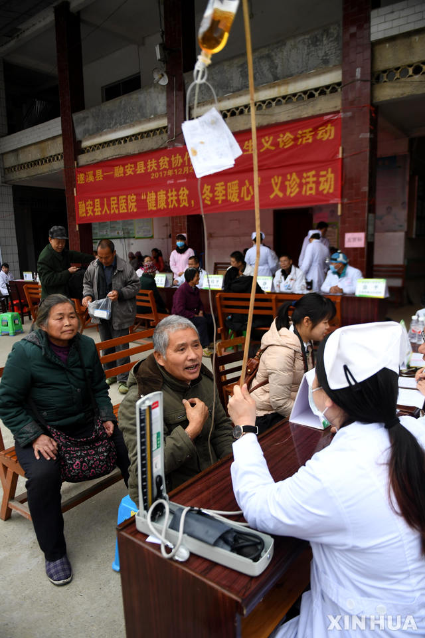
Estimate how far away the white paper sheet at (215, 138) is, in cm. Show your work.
Edges: (196, 118), (222, 171)
Real size ≈ 16.6 cm
Size in pixels = sqrt((222 - 196)^2 + (171 - 118)^2) = 59 px
Focal length ≈ 400 px
Depth = focal length * real size / size in pixels = 400 * 16.6 / 59 = 112.5 cm
